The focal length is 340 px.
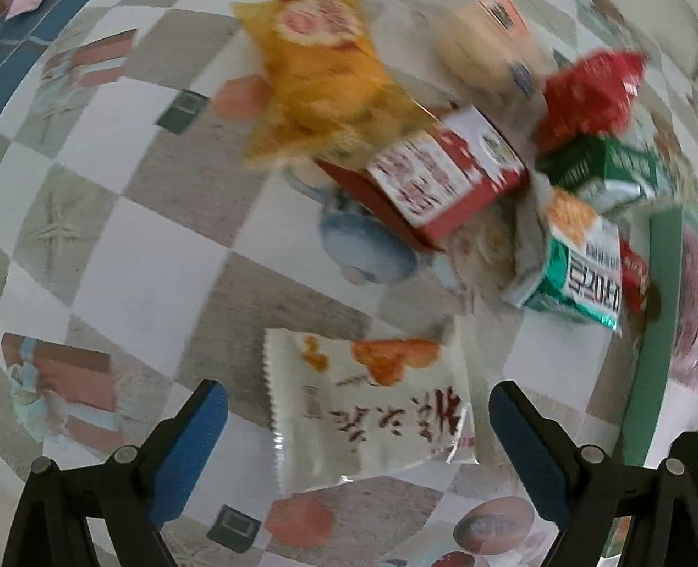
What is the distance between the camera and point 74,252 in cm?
12.6

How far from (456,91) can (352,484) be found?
0.659ft

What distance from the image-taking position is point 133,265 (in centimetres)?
13.0

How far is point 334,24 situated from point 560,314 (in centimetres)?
15.6

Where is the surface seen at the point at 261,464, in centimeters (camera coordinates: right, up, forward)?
(-3.8, -7.7, 12.7)

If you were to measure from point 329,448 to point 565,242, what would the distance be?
0.414 feet

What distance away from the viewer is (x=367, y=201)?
0.400ft

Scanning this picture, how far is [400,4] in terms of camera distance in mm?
158

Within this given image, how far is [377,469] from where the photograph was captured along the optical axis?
11.7 centimetres

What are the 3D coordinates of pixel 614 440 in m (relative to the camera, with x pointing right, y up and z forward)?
(0.165, -0.097, 0.145)

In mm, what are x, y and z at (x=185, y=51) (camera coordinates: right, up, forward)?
(-94, 132, 141)

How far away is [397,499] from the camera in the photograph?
131 millimetres

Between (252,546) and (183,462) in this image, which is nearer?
(183,462)

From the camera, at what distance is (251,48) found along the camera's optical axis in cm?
14.5

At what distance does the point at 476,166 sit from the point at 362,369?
90mm

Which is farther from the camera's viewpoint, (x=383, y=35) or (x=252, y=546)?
(x=383, y=35)

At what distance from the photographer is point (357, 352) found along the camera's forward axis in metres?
0.119

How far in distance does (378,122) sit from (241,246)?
0.246 ft

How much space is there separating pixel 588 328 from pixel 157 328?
21.3 centimetres

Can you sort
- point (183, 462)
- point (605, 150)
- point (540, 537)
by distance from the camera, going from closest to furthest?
point (183, 462) < point (605, 150) < point (540, 537)

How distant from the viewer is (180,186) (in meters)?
0.135

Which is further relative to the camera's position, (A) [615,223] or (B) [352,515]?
(A) [615,223]

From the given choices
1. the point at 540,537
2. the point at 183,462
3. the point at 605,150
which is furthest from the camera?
the point at 540,537
